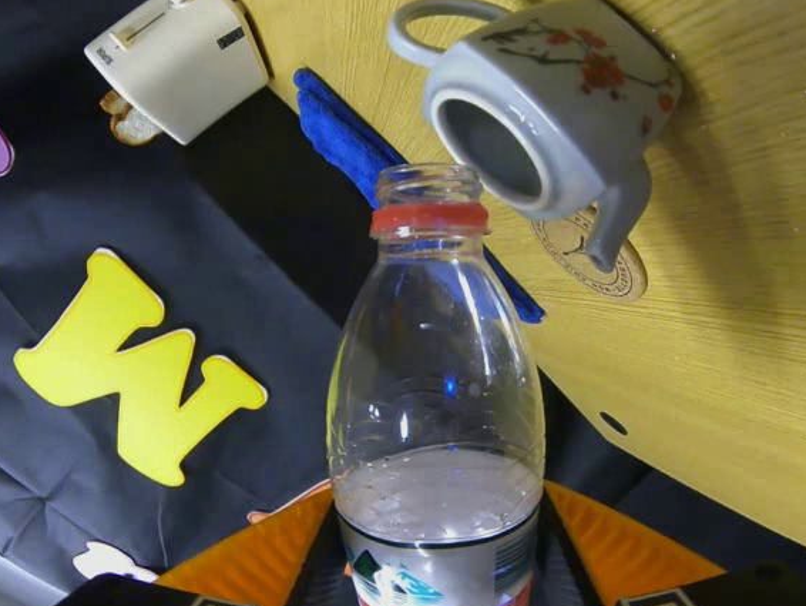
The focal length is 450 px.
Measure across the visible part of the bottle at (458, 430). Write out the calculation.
True size ≈ 4.9 cm
Edges: (328, 430), (543, 430)
Size in pixels = 543 − 328 = 215 px
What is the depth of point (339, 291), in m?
0.611
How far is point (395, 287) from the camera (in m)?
0.097
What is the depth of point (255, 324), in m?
0.589
